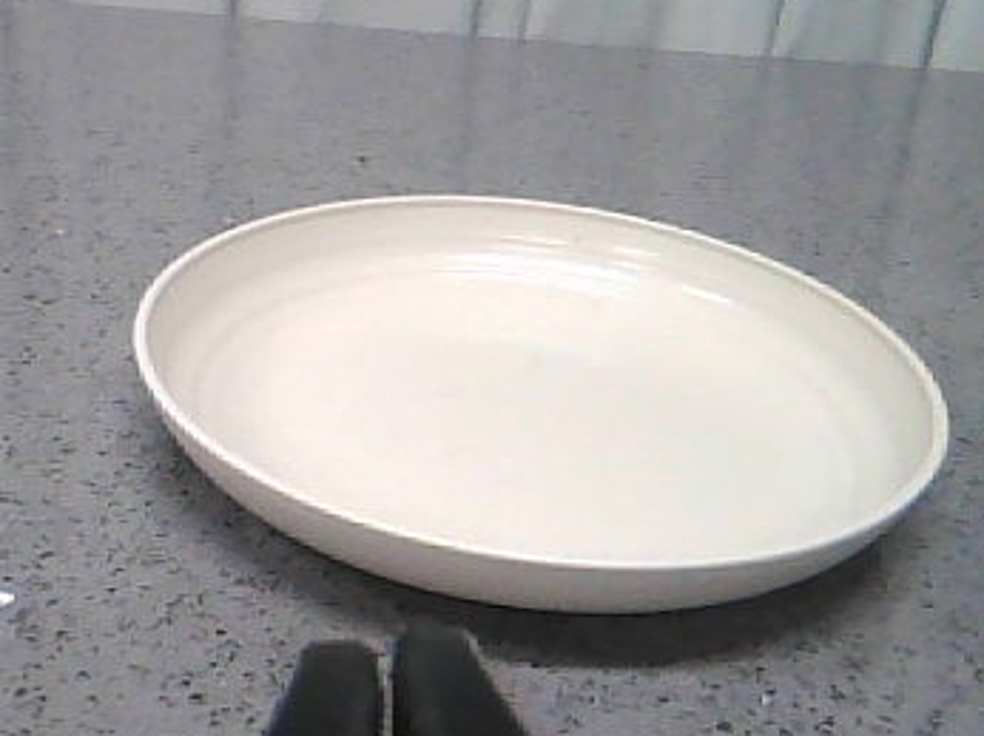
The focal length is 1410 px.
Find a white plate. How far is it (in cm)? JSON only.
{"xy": [538, 393], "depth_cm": 37.0}
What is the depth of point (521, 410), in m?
0.362
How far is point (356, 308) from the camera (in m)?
0.401
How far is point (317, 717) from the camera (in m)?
0.100
